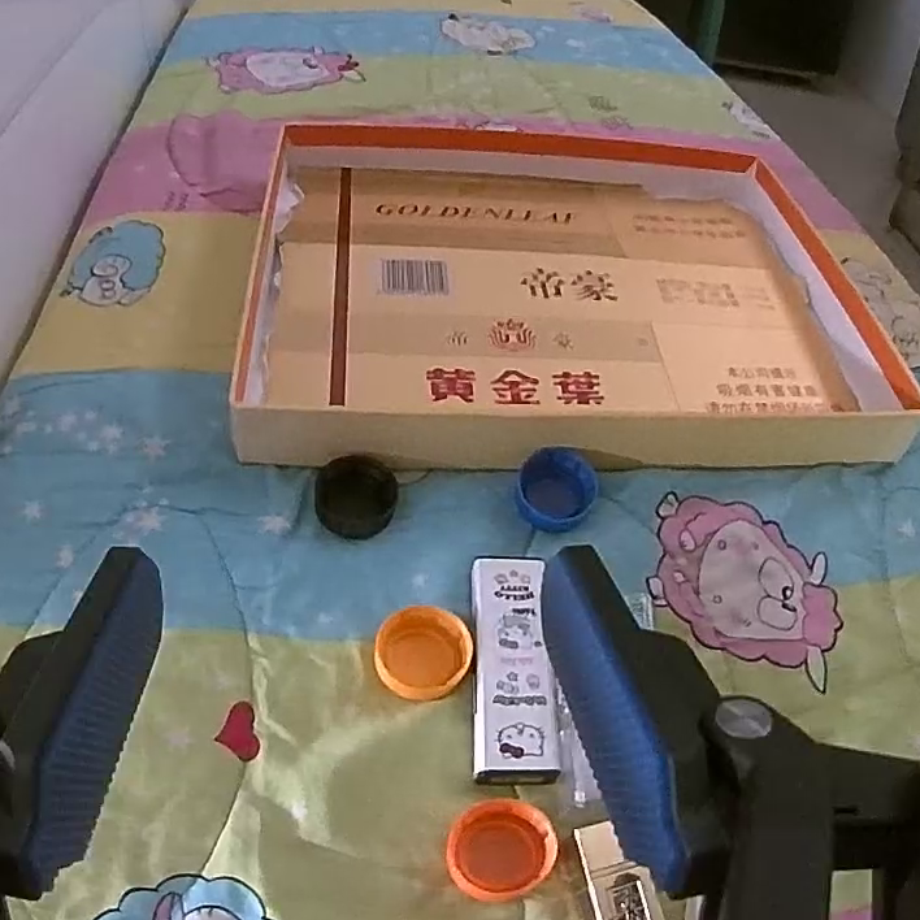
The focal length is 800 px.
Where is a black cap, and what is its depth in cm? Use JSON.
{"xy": [352, 493], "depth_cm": 28.8}
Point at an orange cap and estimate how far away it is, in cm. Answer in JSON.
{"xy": [425, 646], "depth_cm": 24.5}
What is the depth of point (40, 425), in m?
0.32
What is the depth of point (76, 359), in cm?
34.7
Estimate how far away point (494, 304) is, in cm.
37.6
